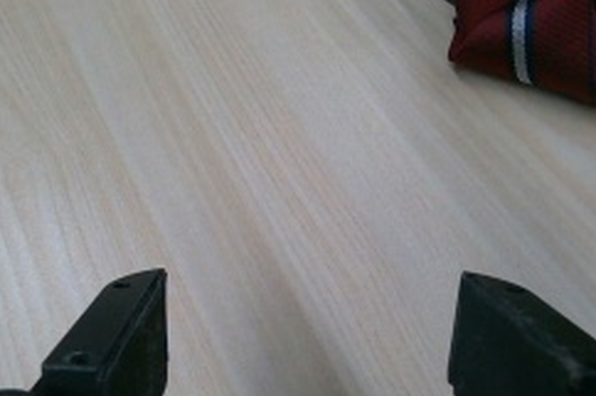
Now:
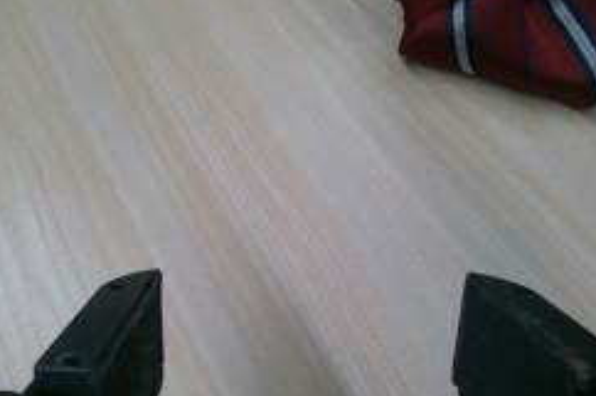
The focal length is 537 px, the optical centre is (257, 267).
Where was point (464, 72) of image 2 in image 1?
[520, 82]
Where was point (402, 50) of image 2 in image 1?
[452, 56]
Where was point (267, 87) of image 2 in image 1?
[305, 93]
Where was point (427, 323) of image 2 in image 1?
hidden
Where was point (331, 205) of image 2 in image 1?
[372, 223]
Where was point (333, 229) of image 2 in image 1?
[374, 250]
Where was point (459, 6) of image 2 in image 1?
[520, 10]
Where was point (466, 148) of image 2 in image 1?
[520, 165]
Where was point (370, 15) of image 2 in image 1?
[418, 18]
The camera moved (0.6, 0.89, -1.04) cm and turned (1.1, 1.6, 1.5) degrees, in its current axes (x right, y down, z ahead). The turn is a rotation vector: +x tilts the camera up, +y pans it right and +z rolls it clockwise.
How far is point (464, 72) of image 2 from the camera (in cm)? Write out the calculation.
Same point in image 1: (520, 82)
Lens distortion: small
Without the rotation = (520, 82) rotated by (-1.1, -1.6, -1.5) degrees = (495, 89)
Shift in x = 495 − 464 = 31 px
Pixels from centre = 495 − 257 = 238 px
Depth = (focal length × move right − pixels from centre × move ahead) ÷ shift = (537 × 0.6 − 238 × (-1.04)) ÷ 31 = (322.2 − (-247.52)) ÷ 31 = 569.72 ÷ 31 = 18.4 cm
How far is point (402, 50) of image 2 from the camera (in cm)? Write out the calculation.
Same point in image 1: (452, 56)
Lens distortion: small
Without the rotation = (452, 56) rotated by (-1.1, -1.6, -1.5) degrees = (428, 65)
Shift in x = 428 − 402 = 26 px
Pixels from centre = 428 − 257 = 171 px
Depth = (focal length × move right − pixels from centre × move ahead) ÷ shift = (537 × 0.6 − 171 × (-1.04)) ÷ 26 = (322.2 − (-177.84)) ÷ 26 = 500.04 ÷ 26 = 19.2 cm
